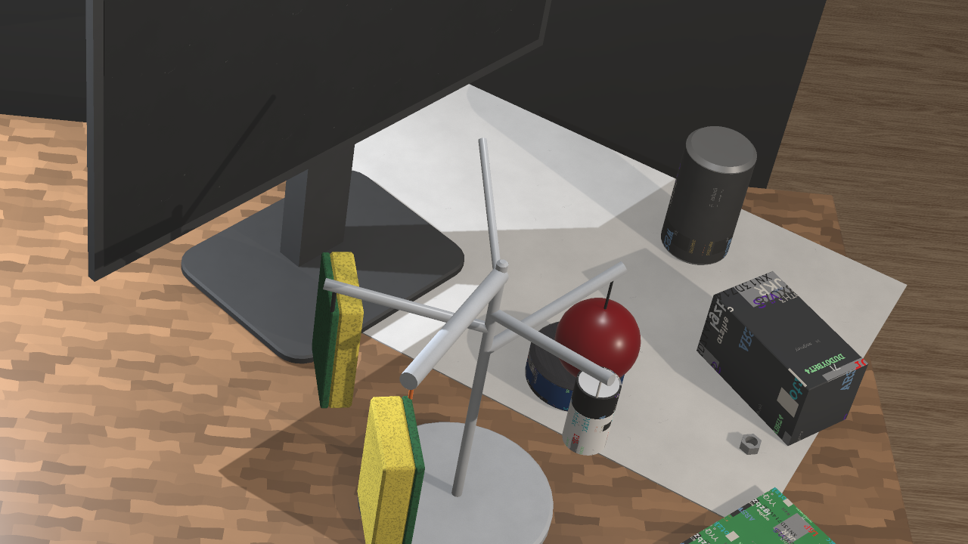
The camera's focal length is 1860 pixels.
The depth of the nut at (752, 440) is 5 ft.
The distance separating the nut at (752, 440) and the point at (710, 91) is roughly 2 ft.
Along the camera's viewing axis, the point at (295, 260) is 5 ft out.
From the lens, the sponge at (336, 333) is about 5 ft away.
